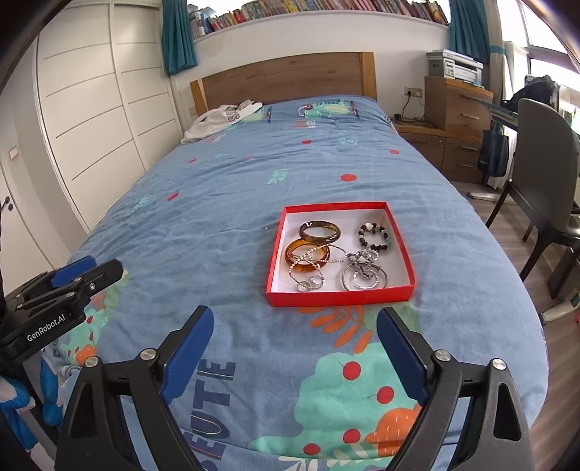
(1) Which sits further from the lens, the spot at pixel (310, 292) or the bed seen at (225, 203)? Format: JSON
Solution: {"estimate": "bed seen at (225, 203)"}
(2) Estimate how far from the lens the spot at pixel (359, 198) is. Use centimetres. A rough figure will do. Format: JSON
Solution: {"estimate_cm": 49}
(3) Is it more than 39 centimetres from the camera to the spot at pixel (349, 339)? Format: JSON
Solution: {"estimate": false}
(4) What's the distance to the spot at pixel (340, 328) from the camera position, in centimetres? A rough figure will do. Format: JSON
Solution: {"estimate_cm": 28}
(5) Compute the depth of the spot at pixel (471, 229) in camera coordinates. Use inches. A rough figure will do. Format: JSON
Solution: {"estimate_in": 14}
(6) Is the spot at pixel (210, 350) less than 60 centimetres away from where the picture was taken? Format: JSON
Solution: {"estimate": true}
